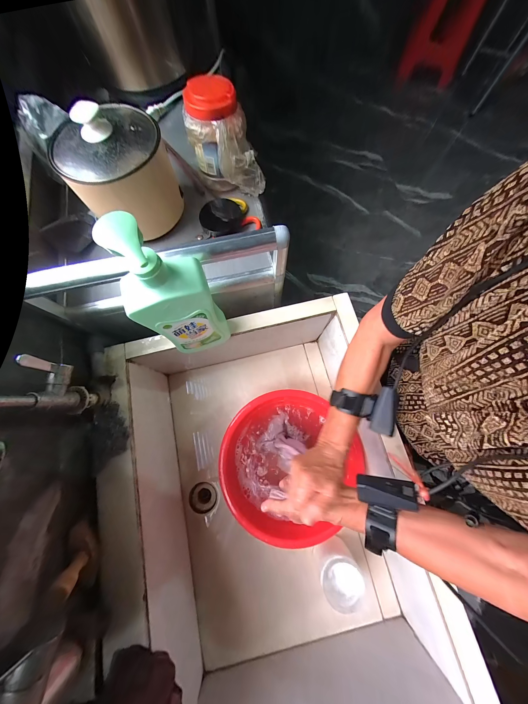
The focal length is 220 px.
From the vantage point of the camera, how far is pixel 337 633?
0.468m

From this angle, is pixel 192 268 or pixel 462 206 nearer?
pixel 192 268

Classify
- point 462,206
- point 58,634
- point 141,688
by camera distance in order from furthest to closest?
point 462,206
point 141,688
point 58,634

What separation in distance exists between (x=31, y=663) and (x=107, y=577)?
0.446 feet

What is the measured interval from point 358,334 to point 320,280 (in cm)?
128.0

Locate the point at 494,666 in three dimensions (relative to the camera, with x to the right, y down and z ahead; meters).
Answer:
(0.770, 1.050, 0.741)

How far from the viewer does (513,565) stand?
0.225 m

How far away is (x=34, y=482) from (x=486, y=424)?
57.9 centimetres

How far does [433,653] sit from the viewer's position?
39.9cm

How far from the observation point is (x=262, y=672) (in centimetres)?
43.4

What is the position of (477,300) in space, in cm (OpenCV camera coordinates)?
(19.5, -4.7, 20.3)

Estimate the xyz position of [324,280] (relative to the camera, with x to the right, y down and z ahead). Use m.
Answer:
(0.419, -0.488, 1.525)

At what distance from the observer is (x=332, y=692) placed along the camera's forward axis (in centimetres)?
38.7

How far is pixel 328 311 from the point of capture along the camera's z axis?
48.8 centimetres

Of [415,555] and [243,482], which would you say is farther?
[243,482]

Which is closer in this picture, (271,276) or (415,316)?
(415,316)

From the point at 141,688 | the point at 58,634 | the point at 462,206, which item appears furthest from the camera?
the point at 462,206

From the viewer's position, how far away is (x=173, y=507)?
0.503m

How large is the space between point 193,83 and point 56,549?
0.745 metres

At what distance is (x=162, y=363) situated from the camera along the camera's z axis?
0.586 m

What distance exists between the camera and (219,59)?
2.035 feet

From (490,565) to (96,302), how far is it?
2.160 ft

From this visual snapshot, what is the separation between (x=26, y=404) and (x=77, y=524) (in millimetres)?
223
